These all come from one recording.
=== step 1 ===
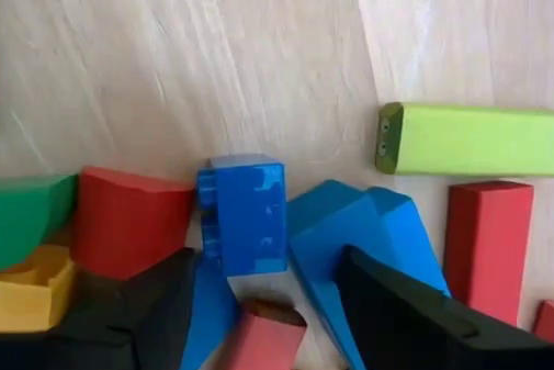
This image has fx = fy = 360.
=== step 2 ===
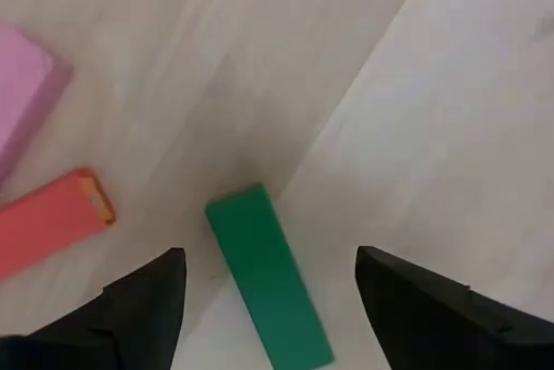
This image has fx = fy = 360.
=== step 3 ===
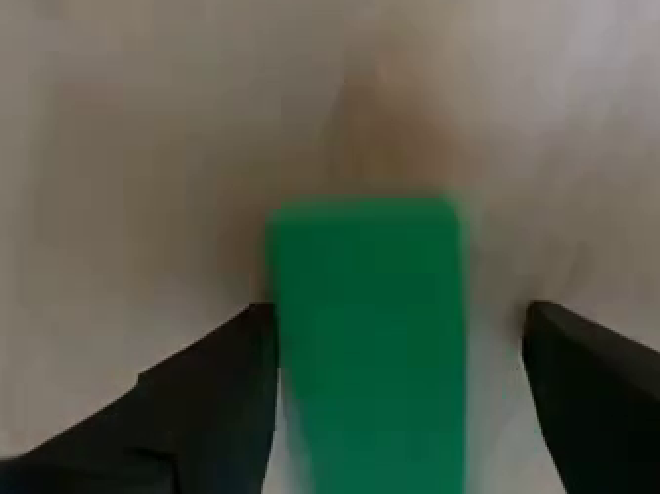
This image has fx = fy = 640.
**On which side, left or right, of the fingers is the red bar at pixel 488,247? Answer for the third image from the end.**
Right.

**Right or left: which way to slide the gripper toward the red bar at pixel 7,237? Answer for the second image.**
Left.

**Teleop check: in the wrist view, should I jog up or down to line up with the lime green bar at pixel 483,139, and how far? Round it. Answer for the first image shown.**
3 centimetres up.

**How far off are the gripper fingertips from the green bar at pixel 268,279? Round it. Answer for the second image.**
~4 centimetres.

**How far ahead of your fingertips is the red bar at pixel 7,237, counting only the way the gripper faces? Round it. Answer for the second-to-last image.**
~2 centimetres.

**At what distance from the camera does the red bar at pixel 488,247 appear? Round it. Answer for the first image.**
~13 centimetres.

